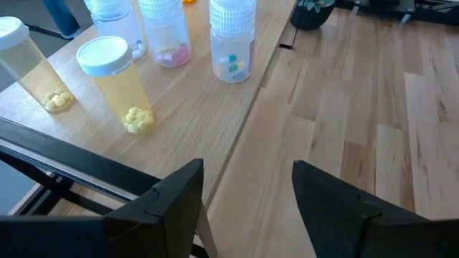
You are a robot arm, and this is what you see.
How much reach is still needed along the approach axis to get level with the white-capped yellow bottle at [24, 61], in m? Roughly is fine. 0.05 m.
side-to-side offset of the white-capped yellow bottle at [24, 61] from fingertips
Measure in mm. About 140 mm left, I think.
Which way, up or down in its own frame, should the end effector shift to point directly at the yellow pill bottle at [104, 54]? For pointing at the yellow pill bottle at [104, 54], the required vertical shift in the gripper's frame is up.
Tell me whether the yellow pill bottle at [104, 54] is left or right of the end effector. Pretty sure it's left.
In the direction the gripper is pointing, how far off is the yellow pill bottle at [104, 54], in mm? The yellow pill bottle at [104, 54] is 27 mm ahead.
